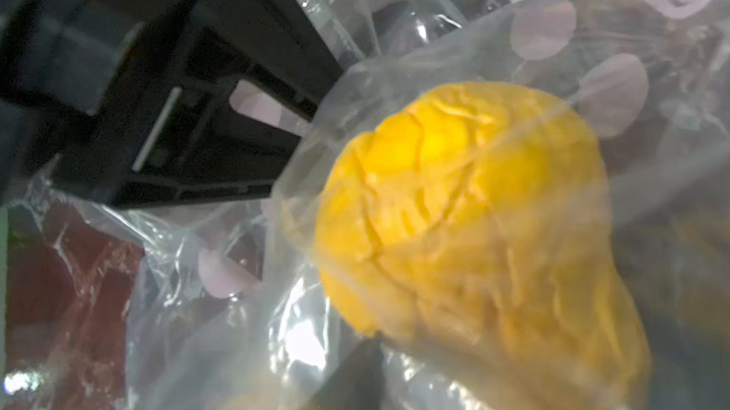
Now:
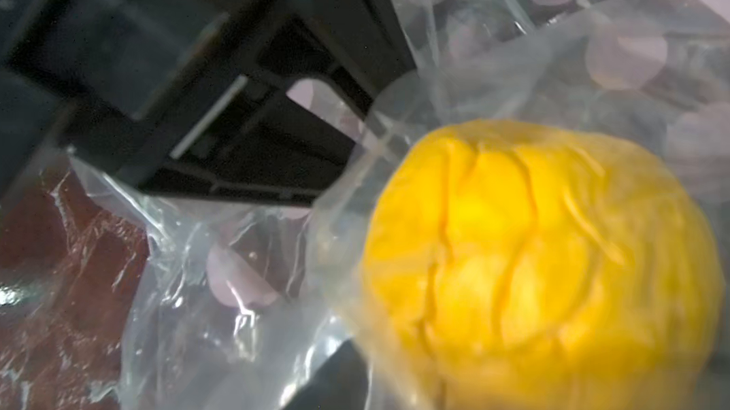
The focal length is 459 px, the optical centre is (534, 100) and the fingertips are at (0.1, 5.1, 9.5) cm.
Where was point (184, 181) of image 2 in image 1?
[151, 190]
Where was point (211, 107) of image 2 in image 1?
[157, 119]
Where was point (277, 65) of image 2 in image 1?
[204, 73]
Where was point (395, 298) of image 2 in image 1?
[347, 244]
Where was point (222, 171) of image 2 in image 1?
[182, 177]
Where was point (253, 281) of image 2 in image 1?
[243, 277]
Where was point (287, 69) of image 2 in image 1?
[213, 75]
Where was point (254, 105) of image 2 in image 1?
[193, 113]
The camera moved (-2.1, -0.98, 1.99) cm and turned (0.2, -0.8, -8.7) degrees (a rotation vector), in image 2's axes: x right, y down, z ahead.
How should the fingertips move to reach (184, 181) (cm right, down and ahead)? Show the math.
In image 1: (151, 190)
Lens distortion: small
Without the rotation = (151, 190) rotated by (-0.2, 0.8, 8.7) degrees = (152, 133)
Parallax in y = 133 − 181 = -48 px
Pixels from centre = 133 − 100 = 33 px
Depth = (focal length × move down − pixels from centre × move ahead) / parallax = (459 × (-0.98) − 33 × 1.99) / (-48) = (-449.82 − 65.67) / (-48) = -515.49 / (-48) = 10.7 cm
Right of the camera = (x − centre x) × depth / focal length = (184 − 534) × 10.7 / 459 = -8.2 cm
Down from the camera = (y − centre y) × depth / focal length = (181 − 100) × 10.7 / 459 = 1.9 cm
Offset = (right, down, depth) − fingertips = (-8.2, 1.9, 10.7) − (0.1, 5.1, 9.5) = (-8.3, -3.2, 1.2) cm
Is that point where the fingertips would close? no
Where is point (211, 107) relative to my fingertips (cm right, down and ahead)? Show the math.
In image 1: (157, 119)
Lens distortion: small
Without the rotation = (157, 119) rotated by (-0.2, 0.8, 8.7) degrees = (169, 64)
Parallax in y = 64 − 107 = -43 px
Pixels from centre = 64 − 100 = -36 px
Depth = (focal length × move down − pixels from centre × move ahead) / parallax = (459 × (-0.98) − (-36) × 1.99) / (-43) = (-449.82 − (-71.64)) / (-43) = -378.18 / (-43) = 8.8 cm
Right of the camera = (x − centre x) × depth / focal length = (211 − 534) × 8.8 / 459 = -6.2 cm
Down from the camera = (y − centre y) × depth / focal length = (107 − 100) × 8.8 / 459 = 0.1 cm
Offset = (right, down, depth) − fingertips = (-6.2, 0.1, 8.8) − (0.1, 5.1, 9.5) = (-6.3, -5.0, -0.7) cm
Is that point where the fingertips would close? no
